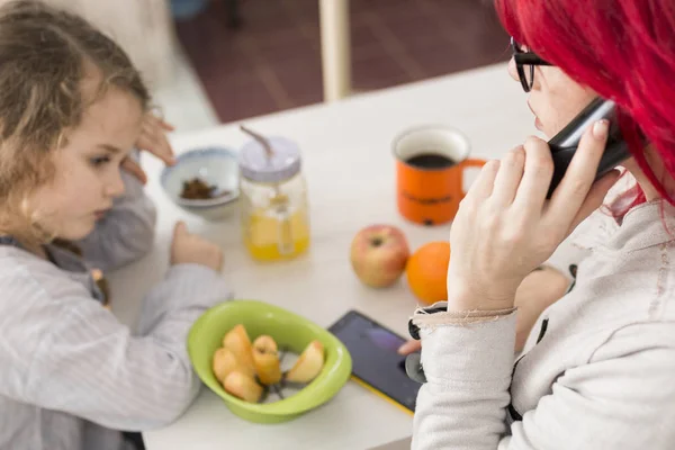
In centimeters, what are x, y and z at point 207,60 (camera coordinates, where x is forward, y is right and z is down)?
(305, -50, -63)

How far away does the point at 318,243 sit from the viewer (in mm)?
1220

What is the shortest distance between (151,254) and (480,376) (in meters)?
0.63

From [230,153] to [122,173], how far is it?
18 cm

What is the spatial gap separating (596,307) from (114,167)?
0.69 meters

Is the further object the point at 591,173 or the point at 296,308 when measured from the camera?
the point at 296,308

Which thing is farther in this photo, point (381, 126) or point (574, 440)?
point (381, 126)

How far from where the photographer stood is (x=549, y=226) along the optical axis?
76cm

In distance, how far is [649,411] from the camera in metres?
0.67

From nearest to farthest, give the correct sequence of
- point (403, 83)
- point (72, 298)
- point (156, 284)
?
point (72, 298)
point (156, 284)
point (403, 83)

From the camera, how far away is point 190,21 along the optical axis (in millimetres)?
3244

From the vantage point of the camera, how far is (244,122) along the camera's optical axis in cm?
145

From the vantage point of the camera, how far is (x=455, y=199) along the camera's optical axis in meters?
1.21

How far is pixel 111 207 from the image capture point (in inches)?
49.6

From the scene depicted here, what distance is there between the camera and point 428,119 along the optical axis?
1.43m

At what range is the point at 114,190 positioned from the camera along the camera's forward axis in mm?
1116

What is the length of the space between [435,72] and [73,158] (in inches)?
82.1

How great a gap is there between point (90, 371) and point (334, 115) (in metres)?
0.67

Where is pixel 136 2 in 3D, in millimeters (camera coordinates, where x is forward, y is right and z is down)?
(2771, -696, -770)

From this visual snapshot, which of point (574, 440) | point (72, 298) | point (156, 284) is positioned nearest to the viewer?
point (574, 440)

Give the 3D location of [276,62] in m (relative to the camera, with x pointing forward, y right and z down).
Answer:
(3.05, -0.23, -0.62)

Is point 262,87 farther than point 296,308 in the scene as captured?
Yes

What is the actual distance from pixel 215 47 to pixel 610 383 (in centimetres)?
266
